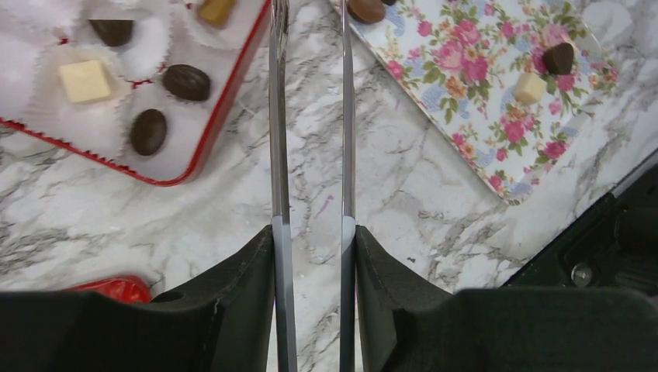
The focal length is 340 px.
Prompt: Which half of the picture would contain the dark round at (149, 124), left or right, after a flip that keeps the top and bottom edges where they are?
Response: right

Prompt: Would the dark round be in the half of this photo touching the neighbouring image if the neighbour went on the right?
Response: no

